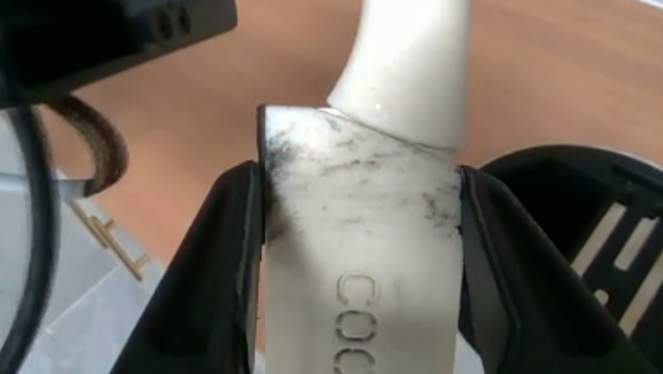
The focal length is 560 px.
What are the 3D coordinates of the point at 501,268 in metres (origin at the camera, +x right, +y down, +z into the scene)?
(0.030, 0.014, 0.101)

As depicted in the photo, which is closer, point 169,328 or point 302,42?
point 169,328

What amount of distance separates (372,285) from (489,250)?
29 mm

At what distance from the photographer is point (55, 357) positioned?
140.6 centimetres

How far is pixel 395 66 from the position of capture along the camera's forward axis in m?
0.119

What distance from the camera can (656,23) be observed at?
0.662m

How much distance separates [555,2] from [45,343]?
1.373m

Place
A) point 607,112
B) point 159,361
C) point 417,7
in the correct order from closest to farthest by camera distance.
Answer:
point 159,361
point 417,7
point 607,112

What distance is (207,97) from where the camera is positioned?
0.666 m

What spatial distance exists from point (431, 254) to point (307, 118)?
40mm

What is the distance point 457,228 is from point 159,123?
57.8 cm

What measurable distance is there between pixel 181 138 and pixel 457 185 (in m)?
0.545

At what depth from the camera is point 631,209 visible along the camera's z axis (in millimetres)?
293

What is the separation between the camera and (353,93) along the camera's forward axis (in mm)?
122

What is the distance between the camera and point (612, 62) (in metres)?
0.632

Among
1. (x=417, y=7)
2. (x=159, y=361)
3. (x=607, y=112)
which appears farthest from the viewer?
(x=607, y=112)

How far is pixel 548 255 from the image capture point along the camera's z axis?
0.102 metres

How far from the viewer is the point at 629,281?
272 mm

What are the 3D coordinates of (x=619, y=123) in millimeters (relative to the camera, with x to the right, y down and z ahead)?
(292, -65, 581)

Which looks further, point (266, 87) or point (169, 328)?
point (266, 87)

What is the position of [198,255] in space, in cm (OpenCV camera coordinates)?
(-2.4, 1.2, 10.1)
